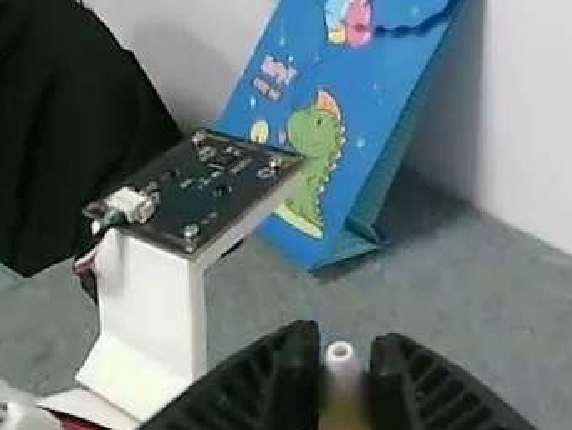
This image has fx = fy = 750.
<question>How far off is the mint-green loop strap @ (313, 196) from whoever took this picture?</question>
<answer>I'd need a view that shows the mint-green loop strap, and this one doesn't.</answer>
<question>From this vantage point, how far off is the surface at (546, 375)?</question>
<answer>49.4 centimetres</answer>
